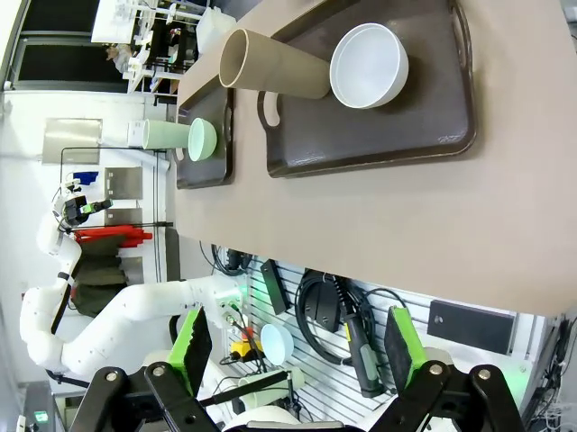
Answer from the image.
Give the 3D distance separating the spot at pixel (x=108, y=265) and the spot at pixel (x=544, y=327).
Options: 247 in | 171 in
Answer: 171 in
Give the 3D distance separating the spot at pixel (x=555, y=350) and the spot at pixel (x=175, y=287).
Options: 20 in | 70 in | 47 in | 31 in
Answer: 47 in
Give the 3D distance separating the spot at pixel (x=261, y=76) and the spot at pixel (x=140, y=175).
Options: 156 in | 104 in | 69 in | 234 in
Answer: 156 in
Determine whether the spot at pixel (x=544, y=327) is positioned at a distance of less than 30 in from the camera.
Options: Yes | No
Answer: Yes
